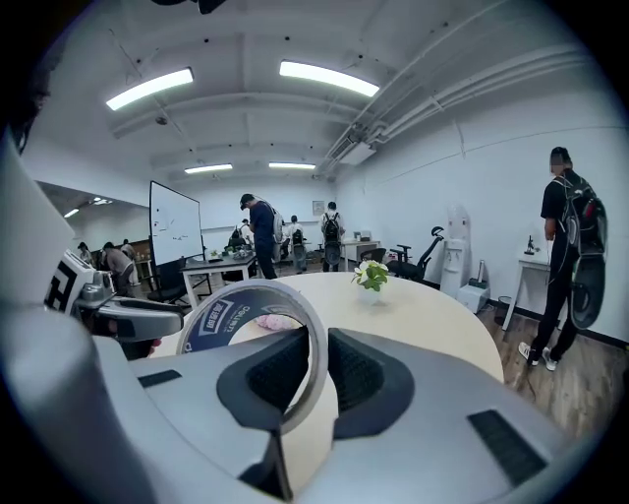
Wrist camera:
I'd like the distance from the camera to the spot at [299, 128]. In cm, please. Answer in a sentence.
From the lens, the spot at [299, 128] is about 285.5 cm away.
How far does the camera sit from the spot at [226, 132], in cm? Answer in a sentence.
Looking through the camera, the spot at [226, 132] is about 254.0 cm away.
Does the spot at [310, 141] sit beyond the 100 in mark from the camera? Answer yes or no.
yes
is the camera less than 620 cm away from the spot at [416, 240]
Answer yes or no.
yes
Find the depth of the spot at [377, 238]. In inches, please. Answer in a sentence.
Relative to the camera, the spot at [377, 238] sits at a depth of 142.3 in.
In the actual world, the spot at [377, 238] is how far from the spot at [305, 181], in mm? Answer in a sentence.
The straight-line distance between the spot at [377, 238] and the spot at [305, 181] is 3361 mm.
